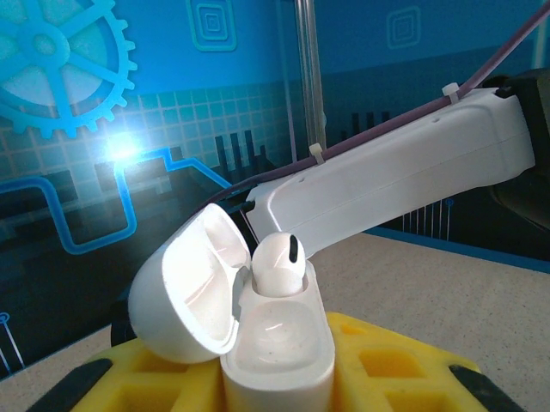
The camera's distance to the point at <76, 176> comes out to 23 in.
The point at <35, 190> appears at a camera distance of 21 in.
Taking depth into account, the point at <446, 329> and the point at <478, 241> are 13 in apart.
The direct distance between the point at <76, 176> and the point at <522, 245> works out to 34 in.
